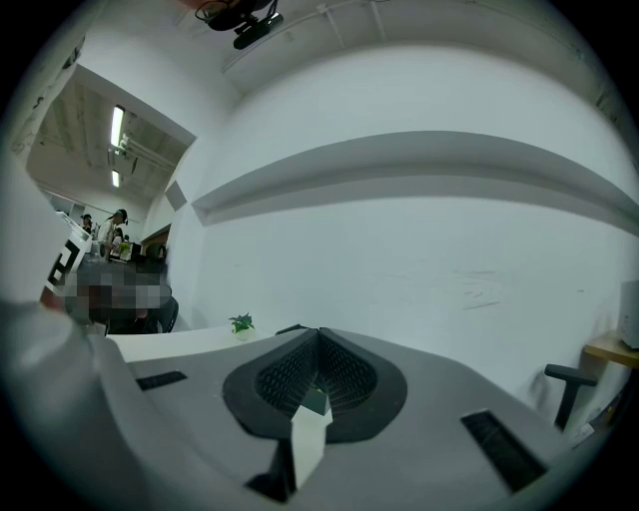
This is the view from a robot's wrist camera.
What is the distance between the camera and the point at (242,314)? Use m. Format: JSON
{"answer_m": 0.723}

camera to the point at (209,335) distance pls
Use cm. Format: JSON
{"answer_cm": 46.2}

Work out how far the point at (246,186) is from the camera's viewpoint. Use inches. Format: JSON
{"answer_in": 31.6}

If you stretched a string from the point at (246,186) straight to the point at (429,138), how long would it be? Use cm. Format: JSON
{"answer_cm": 92.7}

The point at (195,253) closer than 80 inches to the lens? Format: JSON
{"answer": true}

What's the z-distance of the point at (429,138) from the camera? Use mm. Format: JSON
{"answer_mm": 369}

